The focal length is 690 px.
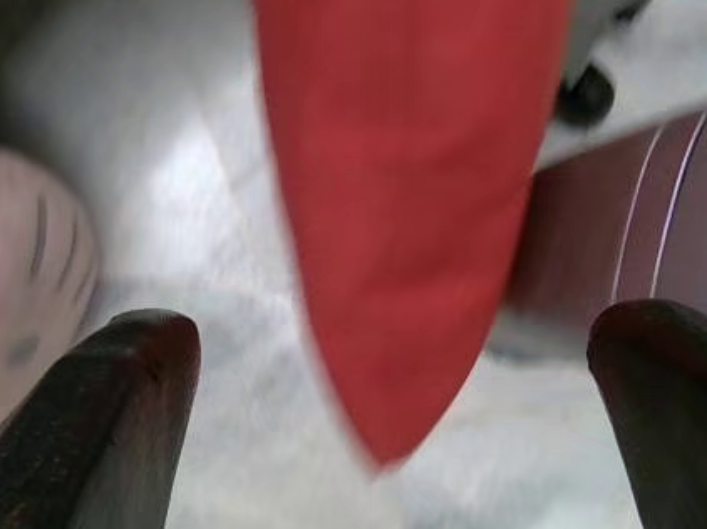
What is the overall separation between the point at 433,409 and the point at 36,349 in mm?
505

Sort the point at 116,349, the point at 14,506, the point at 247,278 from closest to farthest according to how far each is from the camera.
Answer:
the point at 14,506, the point at 116,349, the point at 247,278

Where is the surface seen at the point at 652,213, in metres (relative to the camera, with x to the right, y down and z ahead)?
(0.072, -0.012, 0.165)

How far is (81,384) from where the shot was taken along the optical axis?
7.1 cm

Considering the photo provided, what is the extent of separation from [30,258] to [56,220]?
0.047 metres

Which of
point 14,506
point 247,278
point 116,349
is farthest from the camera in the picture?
point 247,278

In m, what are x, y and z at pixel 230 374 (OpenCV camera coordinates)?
(-0.125, 0.111, 0.686)

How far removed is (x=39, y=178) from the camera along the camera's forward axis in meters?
0.571

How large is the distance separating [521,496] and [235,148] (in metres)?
0.452

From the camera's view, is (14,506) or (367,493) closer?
(14,506)

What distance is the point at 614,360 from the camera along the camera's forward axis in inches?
3.79

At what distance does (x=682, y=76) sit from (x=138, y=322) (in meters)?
0.681

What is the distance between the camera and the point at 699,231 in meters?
0.150

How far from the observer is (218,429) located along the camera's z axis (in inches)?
27.13

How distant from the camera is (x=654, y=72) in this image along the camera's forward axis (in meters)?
0.655

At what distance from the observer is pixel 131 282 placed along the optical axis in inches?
27.02

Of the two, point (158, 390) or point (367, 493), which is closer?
point (158, 390)

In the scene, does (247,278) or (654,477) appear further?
(247,278)

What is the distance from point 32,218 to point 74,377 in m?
0.527

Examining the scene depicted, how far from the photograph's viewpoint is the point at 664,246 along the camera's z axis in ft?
0.519

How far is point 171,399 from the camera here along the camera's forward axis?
8.8 centimetres

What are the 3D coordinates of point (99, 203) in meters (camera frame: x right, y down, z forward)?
(-0.255, -0.061, 0.685)

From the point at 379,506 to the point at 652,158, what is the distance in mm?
587
